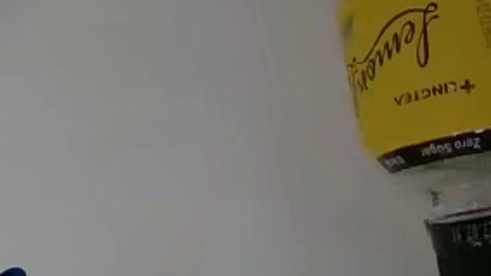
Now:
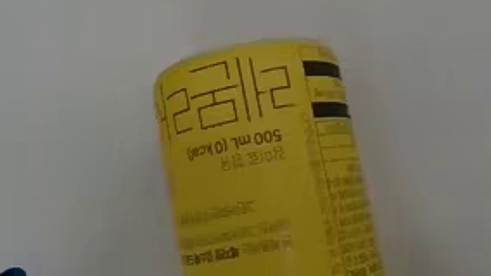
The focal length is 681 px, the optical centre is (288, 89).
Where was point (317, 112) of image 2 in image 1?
out of view
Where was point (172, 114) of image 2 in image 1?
out of view
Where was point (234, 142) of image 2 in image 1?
out of view
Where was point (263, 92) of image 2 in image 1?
out of view
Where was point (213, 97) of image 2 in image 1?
out of view
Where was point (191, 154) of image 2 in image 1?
out of view
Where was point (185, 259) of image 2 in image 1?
out of view
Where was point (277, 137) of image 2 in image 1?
out of view
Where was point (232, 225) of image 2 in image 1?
out of view
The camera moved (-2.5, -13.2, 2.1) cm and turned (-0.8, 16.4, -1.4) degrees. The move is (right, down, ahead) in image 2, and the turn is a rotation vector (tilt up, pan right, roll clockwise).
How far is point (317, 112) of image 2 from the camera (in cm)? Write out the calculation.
Same point in image 1: out of view, so can't triangulate
Depth by eye ≈ 20.8 cm
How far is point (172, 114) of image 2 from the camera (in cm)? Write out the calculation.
Same point in image 1: out of view, so can't triangulate
Depth by eye ≈ 21.2 cm
